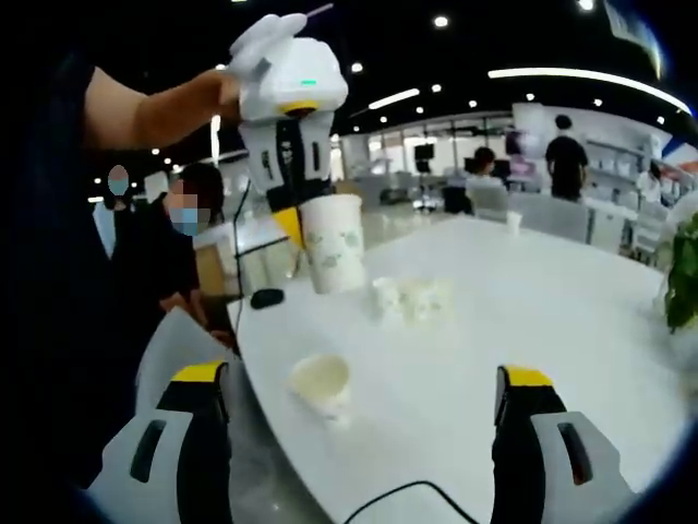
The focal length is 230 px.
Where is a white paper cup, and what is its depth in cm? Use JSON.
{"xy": [333, 231], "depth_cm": 26.7}
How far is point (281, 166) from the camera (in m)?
0.24
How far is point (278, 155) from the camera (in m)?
0.24
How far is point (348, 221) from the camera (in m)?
0.27
